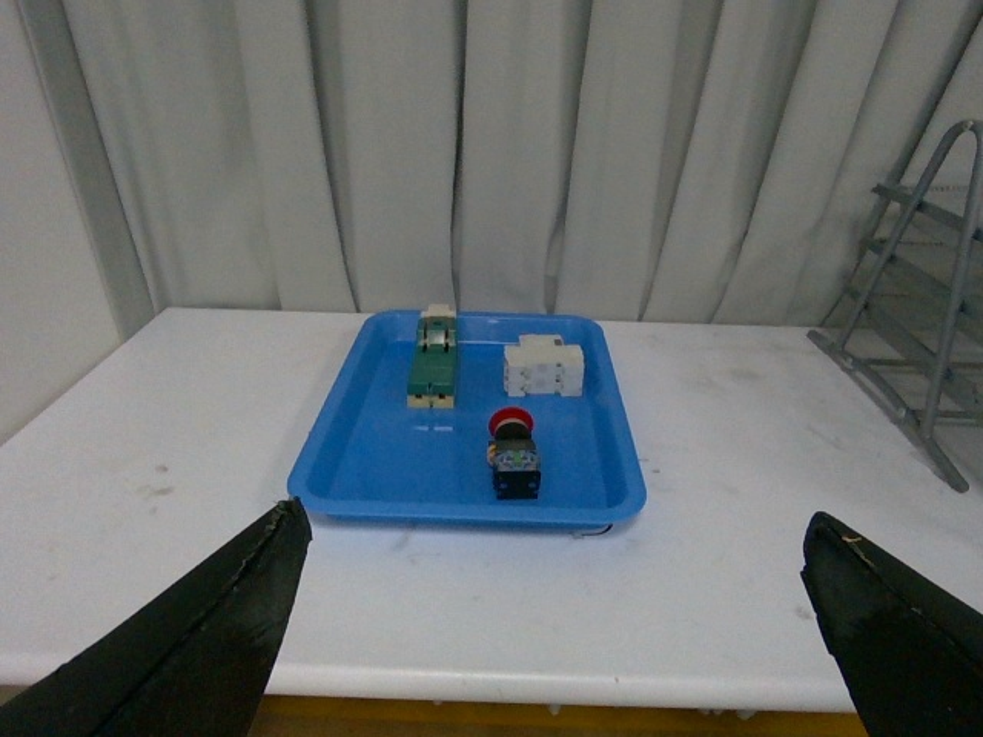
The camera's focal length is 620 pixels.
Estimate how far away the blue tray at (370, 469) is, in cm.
52.7
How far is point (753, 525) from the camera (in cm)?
46.5
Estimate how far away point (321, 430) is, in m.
0.498
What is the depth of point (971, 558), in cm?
44.3
